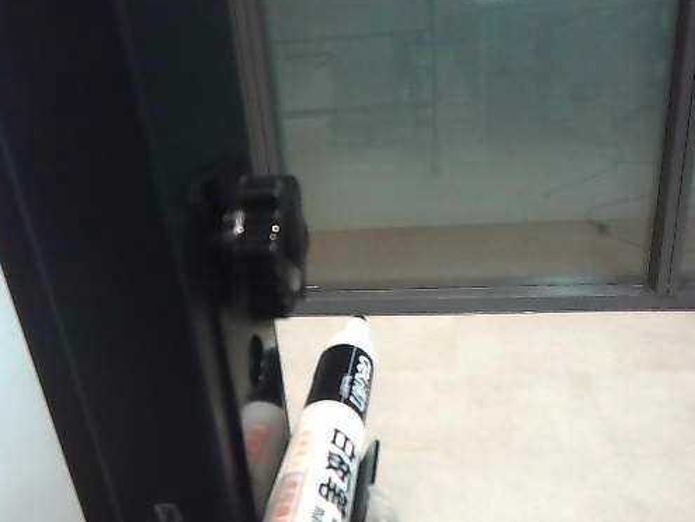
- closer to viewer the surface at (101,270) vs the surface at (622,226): surface at (101,270)
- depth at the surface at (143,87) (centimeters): 7
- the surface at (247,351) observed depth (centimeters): 10
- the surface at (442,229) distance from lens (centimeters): 180
